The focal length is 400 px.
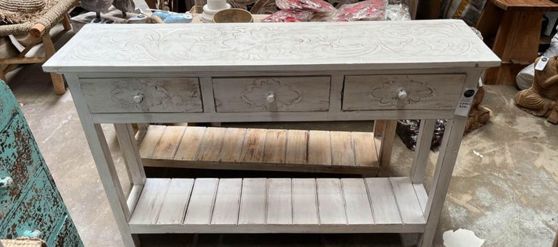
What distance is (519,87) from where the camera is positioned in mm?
2740

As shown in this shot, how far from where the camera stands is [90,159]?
215cm

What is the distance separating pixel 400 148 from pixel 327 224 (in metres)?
0.91

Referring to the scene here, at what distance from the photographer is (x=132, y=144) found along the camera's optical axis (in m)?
1.66

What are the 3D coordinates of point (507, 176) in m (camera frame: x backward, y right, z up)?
(-2.01, 1.16, -0.27)

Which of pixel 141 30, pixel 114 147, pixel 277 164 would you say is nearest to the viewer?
pixel 141 30

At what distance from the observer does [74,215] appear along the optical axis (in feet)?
5.91

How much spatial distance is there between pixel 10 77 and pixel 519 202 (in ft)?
11.3

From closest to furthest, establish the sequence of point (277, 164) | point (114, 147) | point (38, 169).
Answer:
1. point (38, 169)
2. point (277, 164)
3. point (114, 147)

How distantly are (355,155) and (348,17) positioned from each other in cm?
70

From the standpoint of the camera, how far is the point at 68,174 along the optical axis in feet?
6.72

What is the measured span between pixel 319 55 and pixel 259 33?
252 millimetres

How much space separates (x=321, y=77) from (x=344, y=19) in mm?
976

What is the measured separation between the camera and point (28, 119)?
8.17 feet

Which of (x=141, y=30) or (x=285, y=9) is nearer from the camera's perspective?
(x=141, y=30)

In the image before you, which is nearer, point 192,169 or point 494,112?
point 192,169

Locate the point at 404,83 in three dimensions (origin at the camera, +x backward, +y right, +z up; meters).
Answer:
(-1.15, 0.36, 0.12)

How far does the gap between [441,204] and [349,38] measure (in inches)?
27.6

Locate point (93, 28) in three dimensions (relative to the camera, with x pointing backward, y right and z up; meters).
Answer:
(-1.34, -0.63, 0.32)

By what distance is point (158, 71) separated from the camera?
110cm

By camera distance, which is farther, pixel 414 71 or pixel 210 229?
pixel 210 229

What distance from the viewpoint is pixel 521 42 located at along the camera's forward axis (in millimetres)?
2686

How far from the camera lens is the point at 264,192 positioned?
167 centimetres
